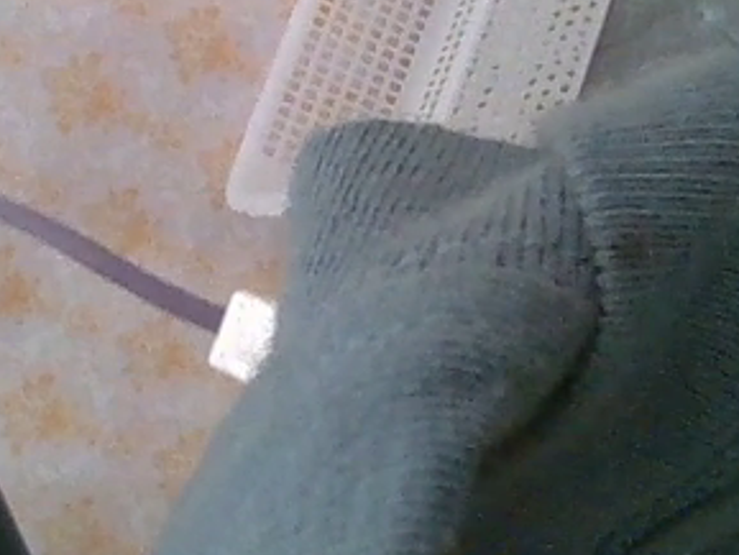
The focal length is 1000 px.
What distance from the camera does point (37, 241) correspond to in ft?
2.19

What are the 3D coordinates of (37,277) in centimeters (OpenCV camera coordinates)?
(-22.7, 0.0, 66.9)

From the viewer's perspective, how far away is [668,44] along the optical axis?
0.54 m

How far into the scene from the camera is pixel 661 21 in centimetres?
55.3

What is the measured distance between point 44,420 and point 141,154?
0.20 meters

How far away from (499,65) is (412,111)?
0.726ft

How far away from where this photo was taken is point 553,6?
0.55 metres

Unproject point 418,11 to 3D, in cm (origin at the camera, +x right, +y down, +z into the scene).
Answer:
(3.6, -20.2, 75.8)

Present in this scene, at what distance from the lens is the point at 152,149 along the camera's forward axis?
0.70 meters

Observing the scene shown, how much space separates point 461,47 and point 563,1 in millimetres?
90

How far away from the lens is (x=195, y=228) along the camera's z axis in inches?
28.48

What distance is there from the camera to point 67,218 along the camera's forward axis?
0.68 meters

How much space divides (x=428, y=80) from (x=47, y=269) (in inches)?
11.98

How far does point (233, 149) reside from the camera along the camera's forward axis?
0.73 metres

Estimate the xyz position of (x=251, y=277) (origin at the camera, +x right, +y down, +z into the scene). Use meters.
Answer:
(-0.089, 0.000, 0.748)

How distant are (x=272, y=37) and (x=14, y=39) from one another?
188 mm

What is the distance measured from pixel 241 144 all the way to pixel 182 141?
4.6cm

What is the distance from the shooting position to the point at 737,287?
99mm
